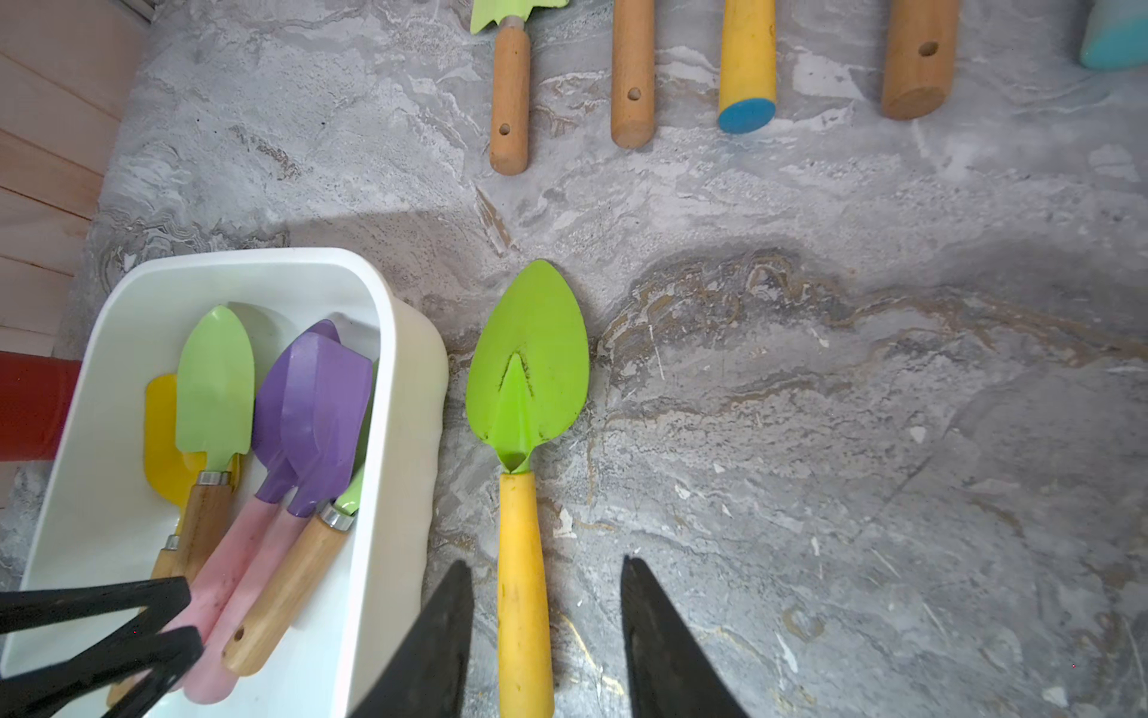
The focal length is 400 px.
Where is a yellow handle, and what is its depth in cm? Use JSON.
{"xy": [524, 614], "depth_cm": 17.7}
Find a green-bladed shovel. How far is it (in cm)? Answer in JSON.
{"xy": [528, 382], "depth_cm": 19.8}
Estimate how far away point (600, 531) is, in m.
0.20
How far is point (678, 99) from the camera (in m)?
0.22
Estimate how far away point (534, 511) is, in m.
0.19
